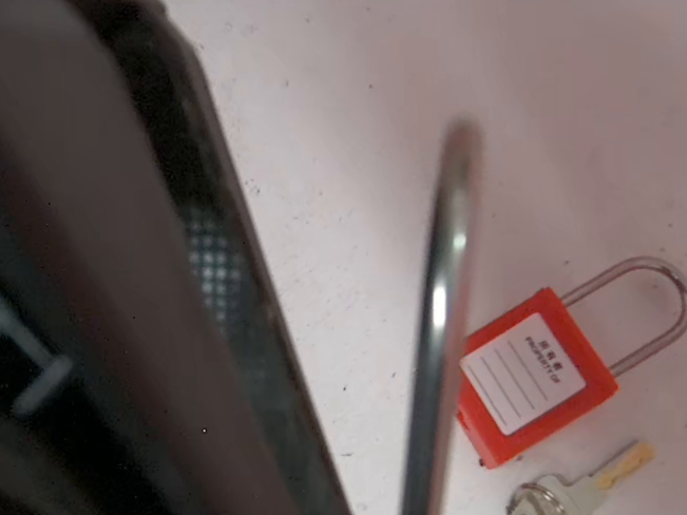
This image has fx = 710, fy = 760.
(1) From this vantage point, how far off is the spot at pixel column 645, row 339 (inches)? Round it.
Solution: 10 inches
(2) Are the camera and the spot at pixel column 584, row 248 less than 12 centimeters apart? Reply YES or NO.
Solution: NO
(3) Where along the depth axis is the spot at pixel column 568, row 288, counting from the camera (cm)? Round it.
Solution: 27 centimeters
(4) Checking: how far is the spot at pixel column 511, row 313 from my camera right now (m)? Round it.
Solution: 0.24 meters
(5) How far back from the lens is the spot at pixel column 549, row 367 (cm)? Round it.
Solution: 24 centimeters
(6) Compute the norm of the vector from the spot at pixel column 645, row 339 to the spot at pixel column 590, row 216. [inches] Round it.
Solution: 2 inches
